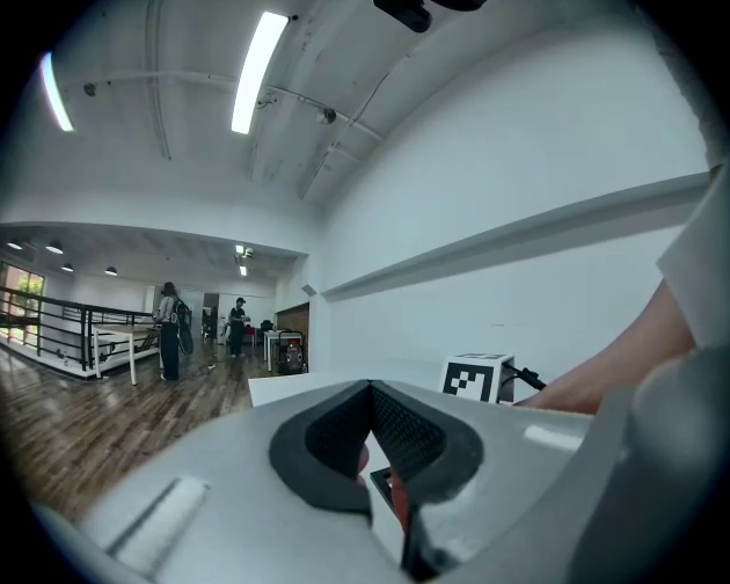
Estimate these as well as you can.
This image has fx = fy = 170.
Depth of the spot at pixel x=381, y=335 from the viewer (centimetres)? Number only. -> 155.3
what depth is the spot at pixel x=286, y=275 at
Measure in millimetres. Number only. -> 4262
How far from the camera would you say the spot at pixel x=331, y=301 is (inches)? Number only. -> 95.4
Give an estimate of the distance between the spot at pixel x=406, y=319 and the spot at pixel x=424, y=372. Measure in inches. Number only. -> 19.6
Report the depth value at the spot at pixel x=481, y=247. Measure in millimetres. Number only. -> 910
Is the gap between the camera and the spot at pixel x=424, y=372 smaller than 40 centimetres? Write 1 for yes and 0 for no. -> 0
